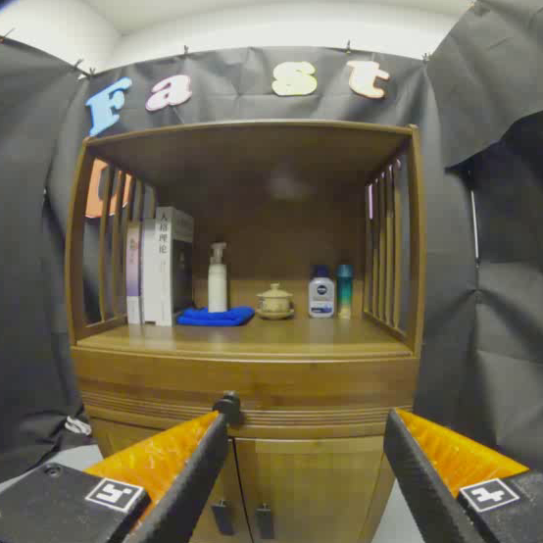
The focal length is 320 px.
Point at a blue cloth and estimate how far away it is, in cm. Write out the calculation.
Pixel: (195, 316)
Opposite edges: (179, 316), (252, 316)
Apparent span = 252 - 179 = 73 px
True span ≈ 15.6 cm
Depth = focal length * true span / apparent span = 320 * 15.6 / 73 = 68.4 cm
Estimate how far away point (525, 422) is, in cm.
67.8
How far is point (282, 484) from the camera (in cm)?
43.6
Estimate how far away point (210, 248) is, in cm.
75.6
